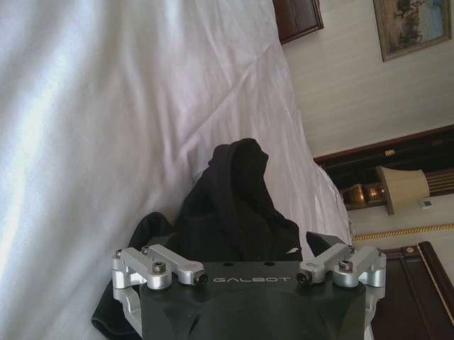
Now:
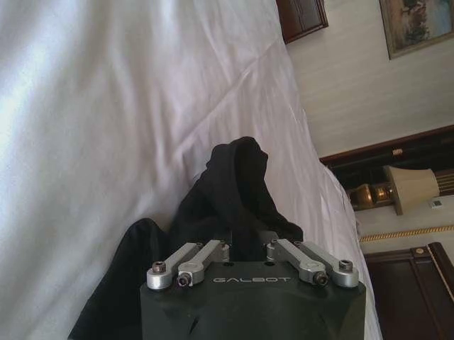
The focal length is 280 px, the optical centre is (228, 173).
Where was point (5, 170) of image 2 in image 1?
[37, 165]
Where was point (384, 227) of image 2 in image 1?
[376, 226]
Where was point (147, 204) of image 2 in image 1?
[156, 199]
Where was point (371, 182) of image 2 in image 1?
[364, 182]
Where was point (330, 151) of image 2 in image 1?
[324, 151]
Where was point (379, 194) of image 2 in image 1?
[371, 194]
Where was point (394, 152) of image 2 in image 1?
[386, 153]
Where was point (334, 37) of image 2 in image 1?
[329, 38]
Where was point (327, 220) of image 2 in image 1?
[320, 219]
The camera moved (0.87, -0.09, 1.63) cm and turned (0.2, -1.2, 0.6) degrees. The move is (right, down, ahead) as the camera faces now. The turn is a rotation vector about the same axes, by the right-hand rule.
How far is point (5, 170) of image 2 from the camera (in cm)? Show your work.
Same point in image 1: (37, 165)
Lens distortion: small
With the camera's turn undone = (37, 165) rotated by (-0.2, 1.2, -0.6) degrees = (45, 168)
Parallax in x = 45 - 5 = 40 px
Pixels from centre = 45 - 228 = -183 px
Depth = (focal length * move right - pixels from centre * move ahead) / parallax = (280 * 0.87 - (-183) * 1.63) / 40 = (243.6 - (-298.29)) / 40 = 541.89 / 40 = 13.5 cm
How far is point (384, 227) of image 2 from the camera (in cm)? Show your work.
Same point in image 1: (376, 226)
Lens distortion: small
With the camera's turn undone = (376, 226) rotated by (-0.2, 1.2, -0.6) degrees = (384, 226)
Parallax in y = 226 - 227 = -1 px, too small to triangulate
Depth ≈ 235.8 cm
